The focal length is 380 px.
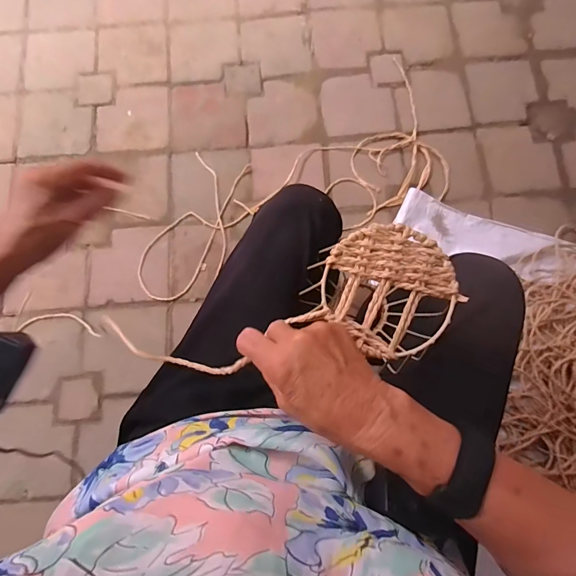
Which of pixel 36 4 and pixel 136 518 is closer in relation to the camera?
pixel 136 518

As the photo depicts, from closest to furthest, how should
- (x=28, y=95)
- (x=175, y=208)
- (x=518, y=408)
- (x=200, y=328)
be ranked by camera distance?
(x=200, y=328), (x=518, y=408), (x=175, y=208), (x=28, y=95)

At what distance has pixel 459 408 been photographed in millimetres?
464

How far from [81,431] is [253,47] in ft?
3.583

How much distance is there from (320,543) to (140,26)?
4.393 ft

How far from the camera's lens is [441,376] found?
1.553ft

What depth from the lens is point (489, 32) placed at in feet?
3.672

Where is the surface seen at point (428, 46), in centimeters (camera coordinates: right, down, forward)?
(40.3, -69.4, 110.7)

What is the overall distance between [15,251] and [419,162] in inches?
37.02

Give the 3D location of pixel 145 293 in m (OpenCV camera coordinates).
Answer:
(-0.340, 0.012, 0.919)

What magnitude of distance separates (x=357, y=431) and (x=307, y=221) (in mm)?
256

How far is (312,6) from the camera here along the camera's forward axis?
1123 mm

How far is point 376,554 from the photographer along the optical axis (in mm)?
238

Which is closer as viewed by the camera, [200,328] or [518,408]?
[200,328]

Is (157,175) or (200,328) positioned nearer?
(200,328)

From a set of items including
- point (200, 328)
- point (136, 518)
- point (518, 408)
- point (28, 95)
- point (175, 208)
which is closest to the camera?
point (136, 518)

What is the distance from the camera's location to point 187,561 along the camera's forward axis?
0.205 m

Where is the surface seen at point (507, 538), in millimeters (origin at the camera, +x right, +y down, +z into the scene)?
(146, 167, 256)

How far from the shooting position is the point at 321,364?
27.8cm

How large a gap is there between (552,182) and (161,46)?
1143 mm

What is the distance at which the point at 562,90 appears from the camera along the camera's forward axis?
42.28 inches

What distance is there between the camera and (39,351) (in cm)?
92.3

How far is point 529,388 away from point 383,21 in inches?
42.11
